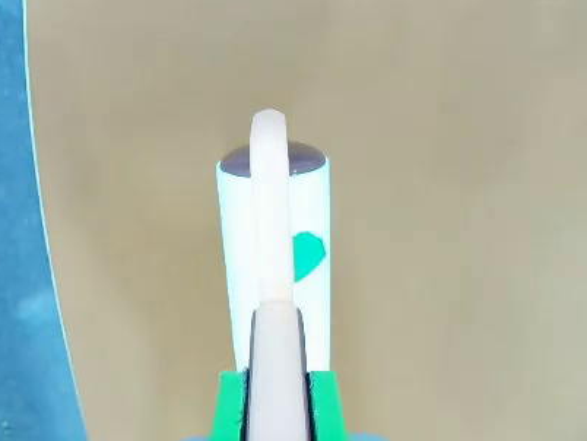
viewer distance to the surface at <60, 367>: 121.7 cm
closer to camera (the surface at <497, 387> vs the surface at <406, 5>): the surface at <406, 5>
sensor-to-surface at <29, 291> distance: 117.6 cm
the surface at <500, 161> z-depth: 39.0 cm
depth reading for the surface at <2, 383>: 121.3 cm
